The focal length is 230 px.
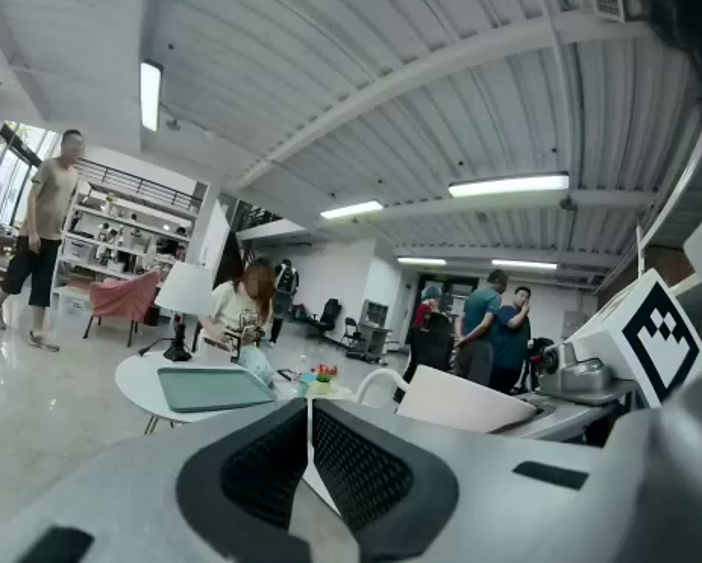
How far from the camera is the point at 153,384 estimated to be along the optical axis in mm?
442

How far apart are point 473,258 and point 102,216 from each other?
6731 mm

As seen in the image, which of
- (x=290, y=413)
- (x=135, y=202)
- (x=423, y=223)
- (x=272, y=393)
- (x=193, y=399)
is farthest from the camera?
(x=423, y=223)

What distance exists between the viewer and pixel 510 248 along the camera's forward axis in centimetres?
427.9

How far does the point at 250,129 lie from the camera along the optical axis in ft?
7.950

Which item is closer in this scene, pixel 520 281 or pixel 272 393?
pixel 272 393

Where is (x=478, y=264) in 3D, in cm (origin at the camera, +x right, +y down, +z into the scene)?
(290.0, -38.4, 504.1)

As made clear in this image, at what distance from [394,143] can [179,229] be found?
3677 mm

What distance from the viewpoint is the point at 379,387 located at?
3.169 metres

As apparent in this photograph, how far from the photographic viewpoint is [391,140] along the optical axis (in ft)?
7.767

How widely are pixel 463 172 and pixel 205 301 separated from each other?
3.042 m

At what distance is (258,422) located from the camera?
0.077 meters

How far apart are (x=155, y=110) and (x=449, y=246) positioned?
18.217 ft

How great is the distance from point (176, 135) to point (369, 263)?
449.0 centimetres

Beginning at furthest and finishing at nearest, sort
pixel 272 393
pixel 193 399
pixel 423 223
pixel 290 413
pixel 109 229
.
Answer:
pixel 423 223 > pixel 109 229 > pixel 272 393 > pixel 193 399 > pixel 290 413

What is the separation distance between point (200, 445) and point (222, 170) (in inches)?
181.88

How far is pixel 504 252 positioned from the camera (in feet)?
14.255

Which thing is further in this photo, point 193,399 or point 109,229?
point 109,229

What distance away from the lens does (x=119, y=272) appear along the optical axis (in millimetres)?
2351

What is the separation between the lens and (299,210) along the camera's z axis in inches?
192.00

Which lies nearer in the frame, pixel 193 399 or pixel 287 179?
pixel 193 399

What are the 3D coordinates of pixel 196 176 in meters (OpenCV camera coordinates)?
(-2.682, -1.928, 3.309)

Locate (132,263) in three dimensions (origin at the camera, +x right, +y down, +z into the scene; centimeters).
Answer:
(-341.9, -32.7, 263.5)
